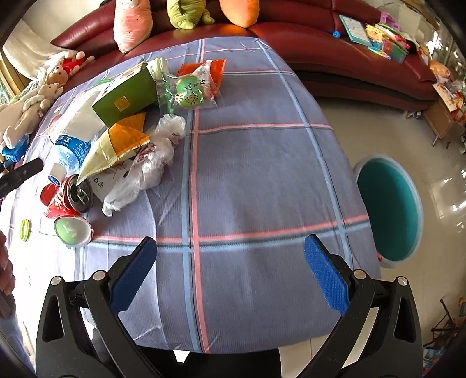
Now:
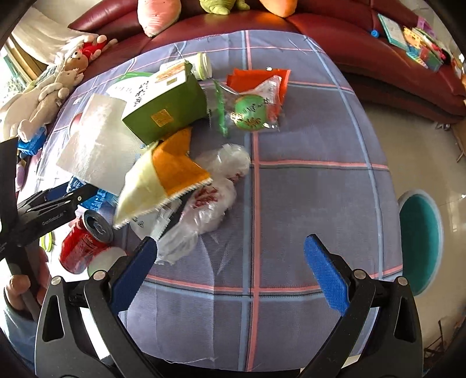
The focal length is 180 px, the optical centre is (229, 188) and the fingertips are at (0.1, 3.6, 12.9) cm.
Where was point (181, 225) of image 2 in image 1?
[128, 178]
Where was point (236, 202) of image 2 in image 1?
[175, 161]
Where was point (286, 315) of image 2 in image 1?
[230, 268]
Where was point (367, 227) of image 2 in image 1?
[312, 176]
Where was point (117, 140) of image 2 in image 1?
[87, 125]
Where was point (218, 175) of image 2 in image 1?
[158, 136]
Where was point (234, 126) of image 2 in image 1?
[178, 105]
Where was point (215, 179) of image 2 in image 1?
[155, 139]
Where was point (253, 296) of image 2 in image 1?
[193, 246]
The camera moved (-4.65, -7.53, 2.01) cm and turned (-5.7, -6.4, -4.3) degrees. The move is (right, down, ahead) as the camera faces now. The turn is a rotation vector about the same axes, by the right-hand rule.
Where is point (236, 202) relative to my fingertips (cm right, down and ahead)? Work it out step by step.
In image 1: (175, 161)
Lens distortion: small
With the camera's turn undone = (175, 161) rotated by (5.7, 6.4, 4.3) degrees = (198, 140)
Disparity in y = 140 - 202 = -62 px
Pixels from centre = 140 - 188 = -48 px
Depth = (focal length · move down - pixels from centre · move ahead) / disparity = (180 · (-7.53) - (-48) · 2.01) / (-62) = (-1355.4 - (-96.48)) / (-62) = -1258.92 / (-62) = 20.3 cm
Right of the camera = (x - centre x) · depth / focal length = (236 - 229) · 20.3 / 180 = 0.8 cm
Down from the camera = (y - centre y) · depth / focal length = (202 - 188) · 20.3 / 180 = 1.6 cm
Offset = (right, down, depth) - fingertips = (0.8, 1.6, 20.3) - (0.1, 3.6, 12.9) = (0.7, -2.0, 7.4) cm
If I closed now, would that point be between the fingertips? no
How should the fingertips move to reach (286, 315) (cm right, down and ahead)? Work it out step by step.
In image 1: (230, 268)
Lens distortion: too large to triangulate
Depth by eye ≈ 15.2 cm
Right of the camera ≈ 6.1 cm
Down from the camera ≈ 13.8 cm
Offset = (right, down, depth) - fingertips = (6.1, 13.8, 15.2) - (0.1, 3.6, 12.9) = (6.0, 10.2, 2.3) cm
If I closed now, would that point be between the fingertips? no
